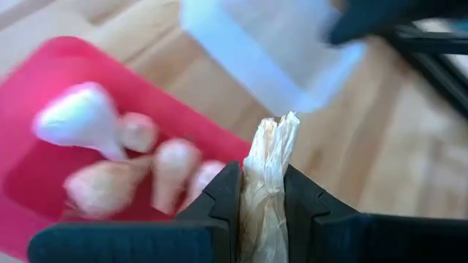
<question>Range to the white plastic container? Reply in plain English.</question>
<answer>The white plastic container is at a depth of 31.4 centimeters.</answer>
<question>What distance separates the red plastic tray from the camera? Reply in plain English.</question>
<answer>From where the picture was taken, the red plastic tray is about 18.5 centimeters away.</answer>
